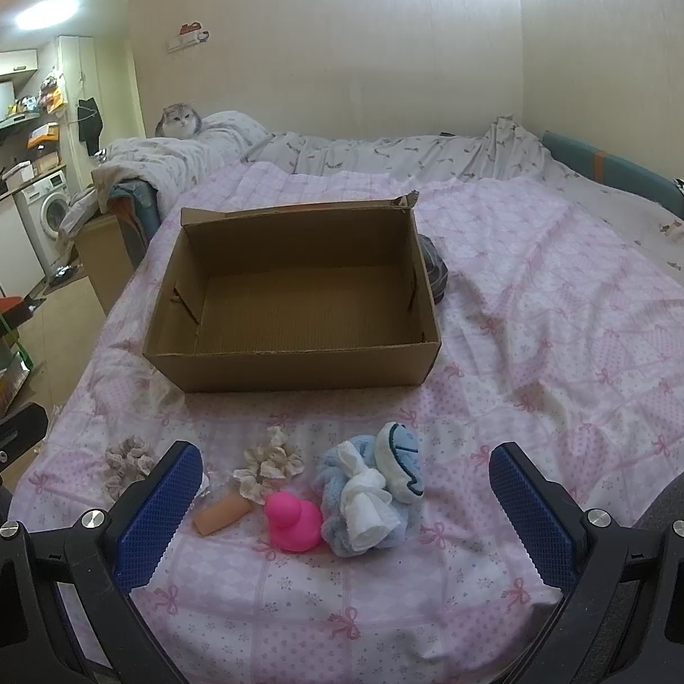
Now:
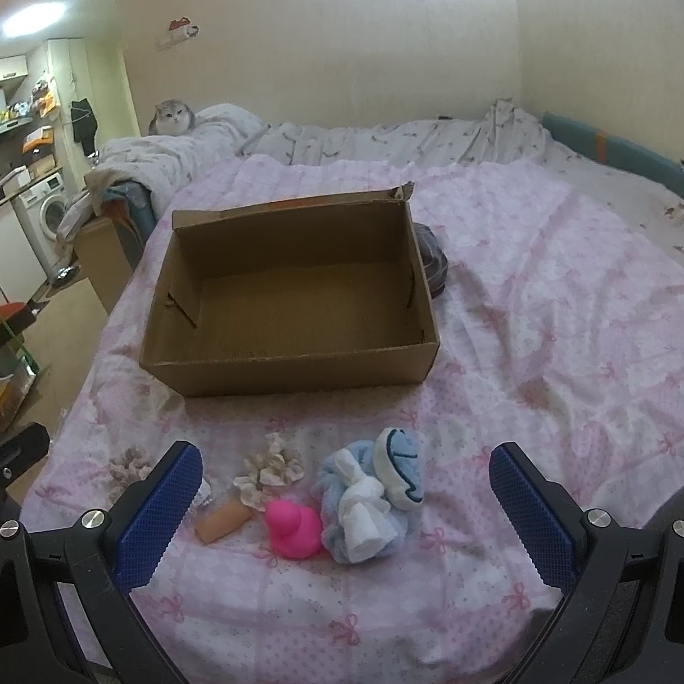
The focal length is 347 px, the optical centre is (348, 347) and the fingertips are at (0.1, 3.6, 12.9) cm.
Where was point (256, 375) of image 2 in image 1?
[260, 370]
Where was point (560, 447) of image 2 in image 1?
[556, 446]
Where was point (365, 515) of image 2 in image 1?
[367, 504]
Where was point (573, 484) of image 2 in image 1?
[570, 482]
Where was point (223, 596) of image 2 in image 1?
[221, 589]
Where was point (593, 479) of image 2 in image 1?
[589, 477]
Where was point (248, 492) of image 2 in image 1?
[248, 485]
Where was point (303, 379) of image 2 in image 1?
[306, 376]
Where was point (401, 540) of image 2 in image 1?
[402, 532]
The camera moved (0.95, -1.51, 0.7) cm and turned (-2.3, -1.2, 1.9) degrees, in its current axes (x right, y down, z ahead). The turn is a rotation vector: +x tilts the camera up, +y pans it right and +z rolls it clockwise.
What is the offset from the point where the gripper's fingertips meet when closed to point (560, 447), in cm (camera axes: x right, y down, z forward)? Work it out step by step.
Same point in image 1: (556, 446)
Lens distortion: significant, but it mostly cancels in the depth
Without the rotation = (556, 446) rotated by (2.3, 1.2, -1.9) degrees = (567, 425)
Disparity in y = 425 - 447 = -22 px
Pixels from centre = 425 - 347 = 78 px
Depth = (focal length * move down - pixels from centre * move ahead) / disparity = (347 * (-1.51) - 78 * 0.7) / (-22) = (-523.97 - 54.6) / (-22) = -578.57 / (-22) = 26.3 cm
Right of the camera ~ 19.2 cm
Down from the camera ~ 9.1 cm
From the fingertips = (right, down, depth) - fingertips = (19.2, 9.1, 26.3) - (0.1, 3.6, 12.9) = (19.1, 5.5, 13.4) cm
Is that point where the fingertips would close? no
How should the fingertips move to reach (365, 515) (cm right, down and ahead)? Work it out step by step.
Same point in image 1: (367, 504)
Lens distortion: too large to triangulate
Estimated depth ~ 20.2 cm
Right of the camera ~ 1.1 cm
Down from the camera ~ 10.7 cm
From the fingertips = (right, down, depth) - fingertips = (1.1, 10.7, 20.2) - (0.1, 3.6, 12.9) = (1.0, 7.1, 7.3) cm
Is that point where the fingertips would close? no
